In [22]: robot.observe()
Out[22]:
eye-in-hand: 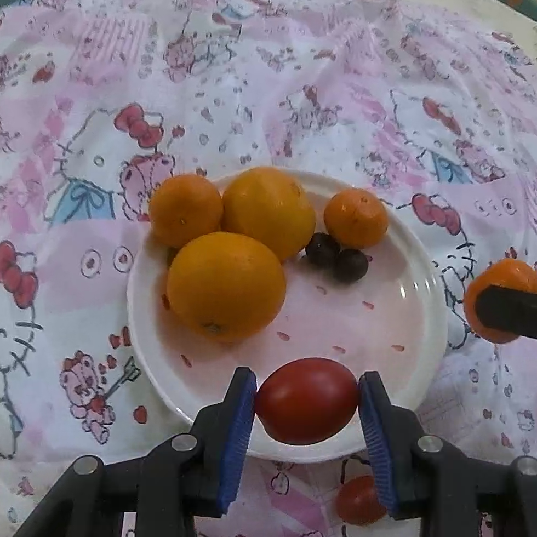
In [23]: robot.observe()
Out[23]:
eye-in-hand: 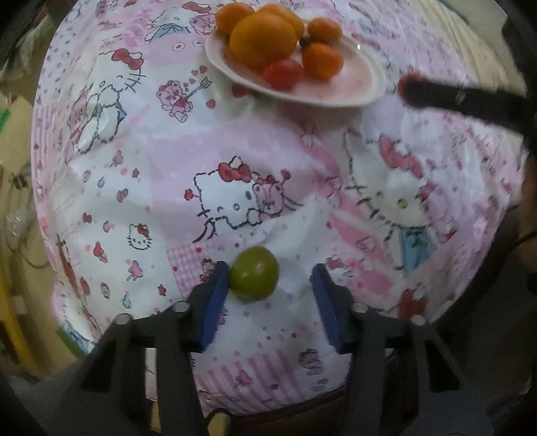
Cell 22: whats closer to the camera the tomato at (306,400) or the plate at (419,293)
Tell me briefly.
The tomato.

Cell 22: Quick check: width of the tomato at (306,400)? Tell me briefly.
Something like 3.7 cm.

